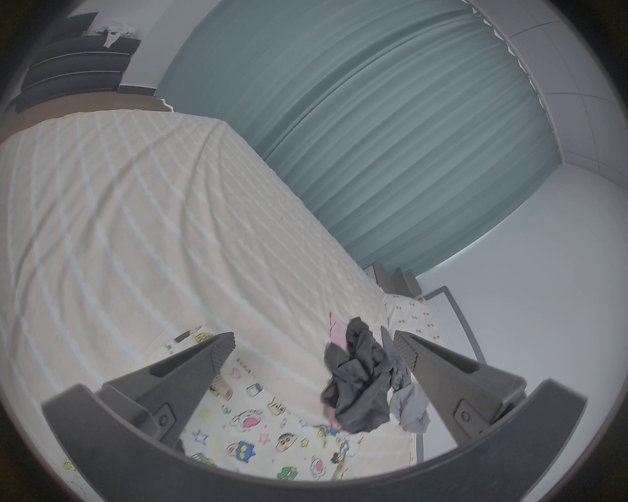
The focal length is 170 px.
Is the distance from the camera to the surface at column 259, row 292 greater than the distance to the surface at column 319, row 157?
no
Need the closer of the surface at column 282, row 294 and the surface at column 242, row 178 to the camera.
the surface at column 282, row 294
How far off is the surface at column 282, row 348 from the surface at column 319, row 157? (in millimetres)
approximately 1200 millimeters
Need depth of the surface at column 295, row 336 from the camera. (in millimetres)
approximately 435 millimeters
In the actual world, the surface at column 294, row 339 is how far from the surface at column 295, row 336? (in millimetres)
approximately 7 millimeters
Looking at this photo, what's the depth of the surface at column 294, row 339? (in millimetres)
approximately 429 millimeters
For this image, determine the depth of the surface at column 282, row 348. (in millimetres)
approximately 384 millimeters
